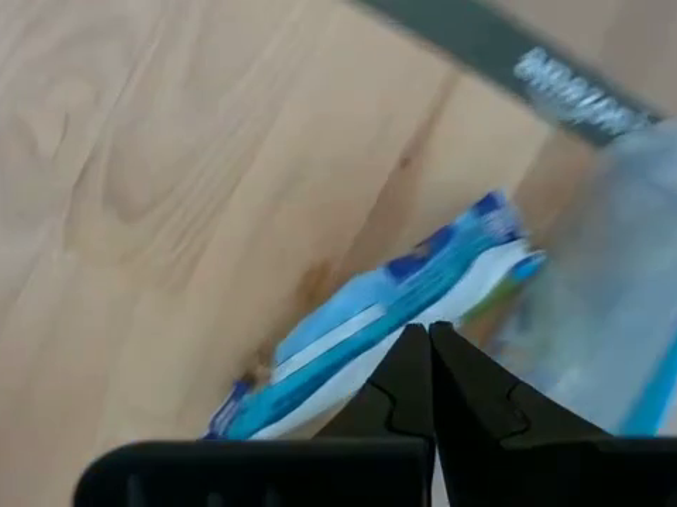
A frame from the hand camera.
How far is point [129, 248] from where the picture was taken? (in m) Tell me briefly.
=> The scene depth at point [129, 248] is 0.17 m.
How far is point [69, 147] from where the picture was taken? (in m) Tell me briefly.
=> The scene depth at point [69, 147] is 0.16 m.
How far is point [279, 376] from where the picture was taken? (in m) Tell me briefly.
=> The scene depth at point [279, 376] is 0.16 m.
